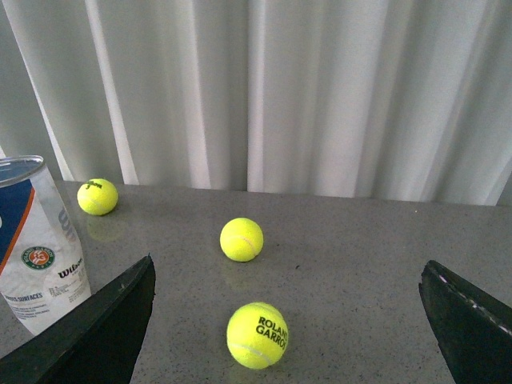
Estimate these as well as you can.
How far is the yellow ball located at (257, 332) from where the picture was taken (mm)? Approx. 328 millimetres
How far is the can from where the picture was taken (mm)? Approx. 301 millimetres
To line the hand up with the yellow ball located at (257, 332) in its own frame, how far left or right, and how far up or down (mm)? 7 millimetres to the left and 216 millimetres down
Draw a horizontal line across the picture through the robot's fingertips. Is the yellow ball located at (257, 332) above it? No
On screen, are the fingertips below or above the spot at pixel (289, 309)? Above
